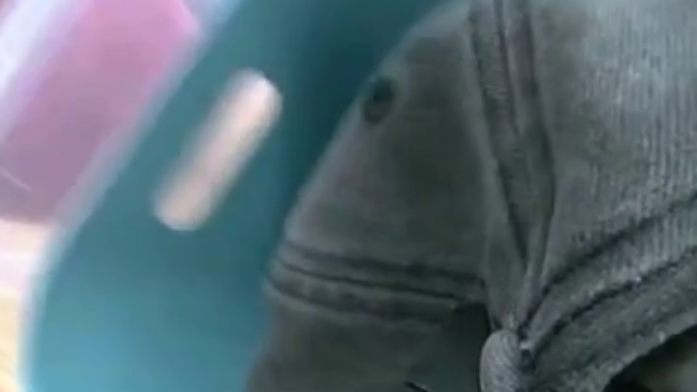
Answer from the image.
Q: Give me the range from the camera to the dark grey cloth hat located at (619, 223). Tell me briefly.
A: Roughly 8.0 cm.
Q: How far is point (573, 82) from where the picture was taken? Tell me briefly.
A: About 9.4 cm from the camera.
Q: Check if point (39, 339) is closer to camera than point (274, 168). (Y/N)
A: Y.
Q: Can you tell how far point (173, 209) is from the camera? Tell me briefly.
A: Approximately 21.5 cm.
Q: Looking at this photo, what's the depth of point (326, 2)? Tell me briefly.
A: Looks like 20.7 cm.
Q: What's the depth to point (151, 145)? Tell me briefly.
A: 19.8 cm from the camera.
